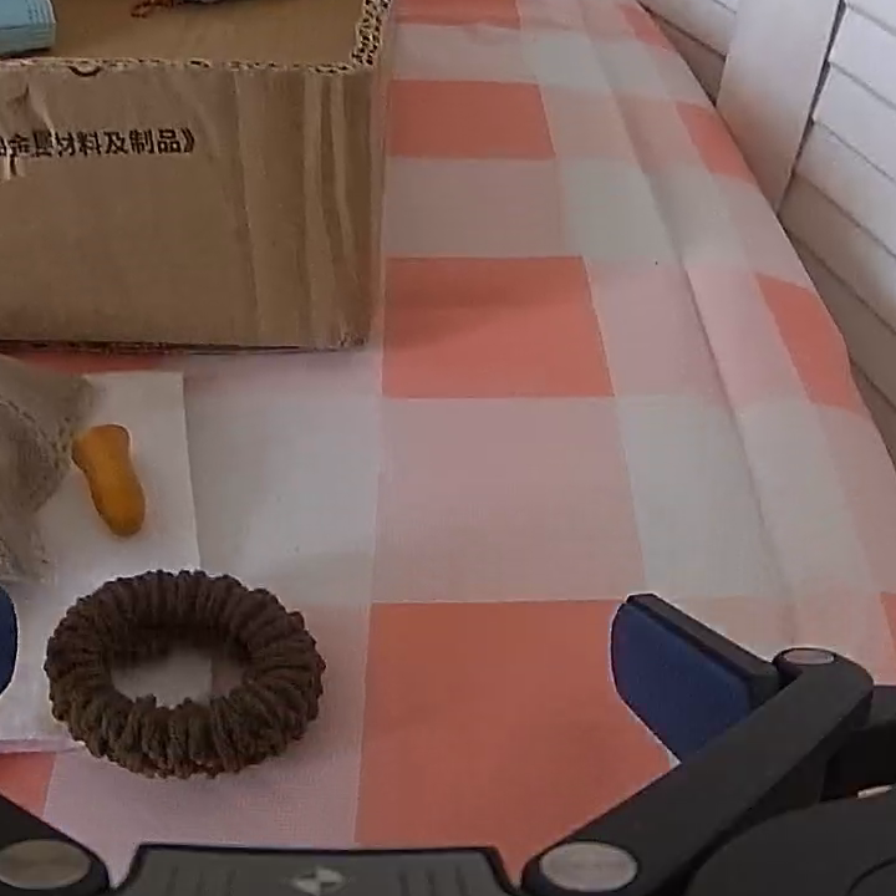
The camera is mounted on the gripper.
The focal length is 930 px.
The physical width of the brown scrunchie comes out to 5 cm.
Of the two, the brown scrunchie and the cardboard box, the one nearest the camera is the brown scrunchie.
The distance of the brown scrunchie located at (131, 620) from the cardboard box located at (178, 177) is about 9 cm.
